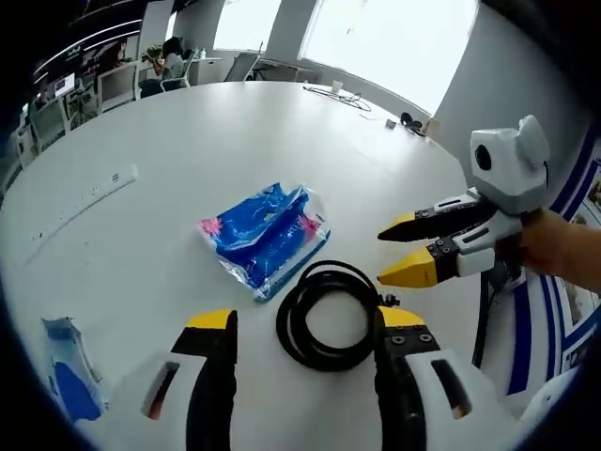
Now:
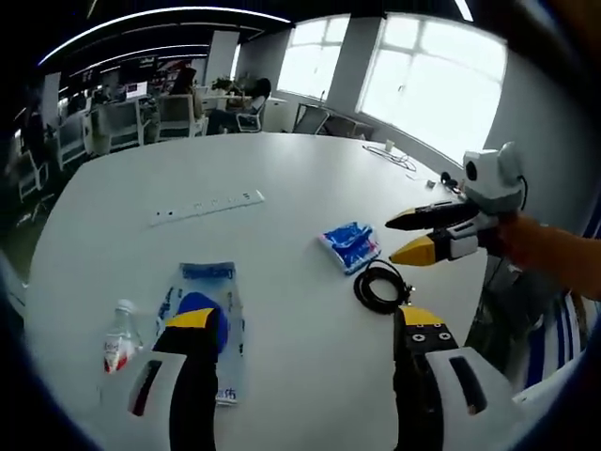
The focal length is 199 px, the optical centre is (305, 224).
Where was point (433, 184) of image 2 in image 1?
[393, 124]
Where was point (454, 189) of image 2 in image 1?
[417, 131]
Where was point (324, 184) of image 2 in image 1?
[236, 131]
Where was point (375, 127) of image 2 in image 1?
[320, 72]
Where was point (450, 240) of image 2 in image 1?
moved
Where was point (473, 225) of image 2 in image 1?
moved
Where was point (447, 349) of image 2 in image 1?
on the gripper
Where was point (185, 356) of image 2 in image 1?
on the gripper
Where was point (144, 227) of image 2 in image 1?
out of view
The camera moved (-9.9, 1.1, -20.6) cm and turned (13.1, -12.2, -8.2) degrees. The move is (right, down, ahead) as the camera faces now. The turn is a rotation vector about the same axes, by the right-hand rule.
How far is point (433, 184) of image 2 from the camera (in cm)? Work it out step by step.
Same point in image 1: (393, 124)
Lens distortion: too large to triangulate
Depth ≈ 102.1 cm
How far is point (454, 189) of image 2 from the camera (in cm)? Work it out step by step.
Same point in image 1: (417, 131)
Lens distortion: too large to triangulate
Depth ≈ 117.6 cm
